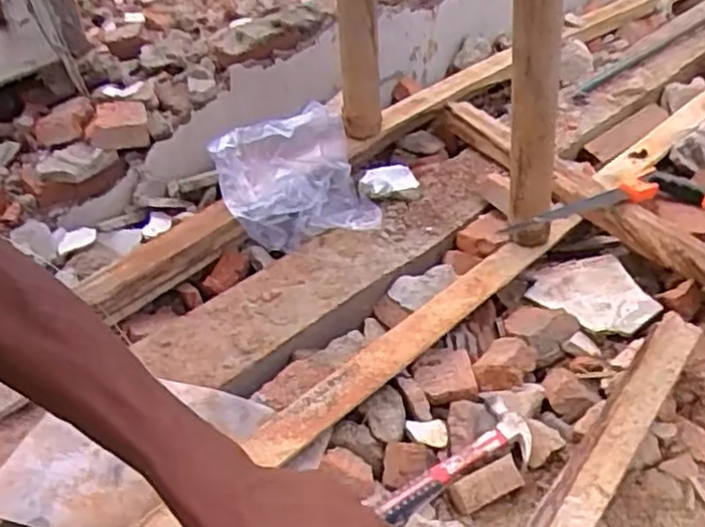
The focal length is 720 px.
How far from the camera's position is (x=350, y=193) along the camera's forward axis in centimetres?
133.8

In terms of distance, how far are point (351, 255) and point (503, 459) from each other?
1.510ft

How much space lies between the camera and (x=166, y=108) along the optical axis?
56.42 inches

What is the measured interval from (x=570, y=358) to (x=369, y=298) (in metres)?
0.322

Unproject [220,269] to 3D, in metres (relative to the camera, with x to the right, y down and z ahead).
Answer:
(-0.231, 0.010, 1.252)

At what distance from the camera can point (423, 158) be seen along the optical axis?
1.531 m

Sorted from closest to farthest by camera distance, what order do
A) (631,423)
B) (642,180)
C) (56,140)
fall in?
(631,423), (642,180), (56,140)

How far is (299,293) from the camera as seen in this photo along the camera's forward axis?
1.148 metres

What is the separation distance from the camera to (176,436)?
1.186 ft

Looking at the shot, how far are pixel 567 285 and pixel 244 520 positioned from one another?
36.53 inches

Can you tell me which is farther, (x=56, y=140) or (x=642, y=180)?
(x=56, y=140)

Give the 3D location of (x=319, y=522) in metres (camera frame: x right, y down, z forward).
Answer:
(-0.017, 0.133, 0.368)

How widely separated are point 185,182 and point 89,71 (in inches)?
20.48

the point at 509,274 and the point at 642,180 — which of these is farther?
the point at 642,180

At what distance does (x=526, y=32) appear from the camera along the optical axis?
3.154 feet

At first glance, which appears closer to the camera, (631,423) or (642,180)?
(631,423)

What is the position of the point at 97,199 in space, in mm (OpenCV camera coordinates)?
(-476, -119, 1340)

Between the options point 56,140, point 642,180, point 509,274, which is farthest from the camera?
point 56,140

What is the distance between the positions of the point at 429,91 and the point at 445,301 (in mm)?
663

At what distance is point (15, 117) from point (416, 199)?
3.005 ft

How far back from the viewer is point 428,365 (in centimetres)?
103.7

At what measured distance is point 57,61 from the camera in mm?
1538

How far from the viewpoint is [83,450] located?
893mm
